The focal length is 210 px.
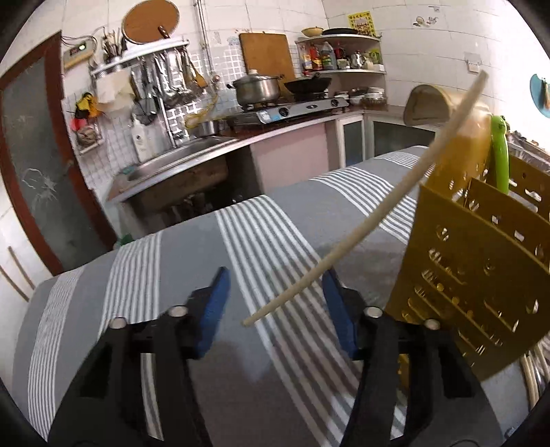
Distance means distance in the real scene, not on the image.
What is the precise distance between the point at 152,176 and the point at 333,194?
0.620 m

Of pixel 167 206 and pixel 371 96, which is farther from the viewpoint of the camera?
pixel 371 96

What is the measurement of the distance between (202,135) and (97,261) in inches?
41.50

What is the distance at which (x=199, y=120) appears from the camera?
1.130 metres

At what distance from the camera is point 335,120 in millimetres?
1099

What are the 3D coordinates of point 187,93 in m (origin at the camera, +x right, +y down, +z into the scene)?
(-0.503, -0.727, 0.989)

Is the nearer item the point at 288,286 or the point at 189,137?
the point at 288,286

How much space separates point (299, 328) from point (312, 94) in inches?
53.57

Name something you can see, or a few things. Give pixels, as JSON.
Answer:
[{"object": "pale chopstick", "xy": [376, 218]}]

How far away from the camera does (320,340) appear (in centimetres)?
14.1

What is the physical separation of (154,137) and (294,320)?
1.237 metres

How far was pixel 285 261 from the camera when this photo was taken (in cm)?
21.7

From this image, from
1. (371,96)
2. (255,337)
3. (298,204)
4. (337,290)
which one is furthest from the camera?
(371,96)

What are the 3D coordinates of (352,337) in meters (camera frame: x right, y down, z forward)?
(0.029, 0.044, 0.067)

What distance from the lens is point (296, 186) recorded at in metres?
0.351

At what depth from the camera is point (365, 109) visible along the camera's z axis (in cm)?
123.2

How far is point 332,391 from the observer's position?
0.105 metres

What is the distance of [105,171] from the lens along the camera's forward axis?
92.4 centimetres
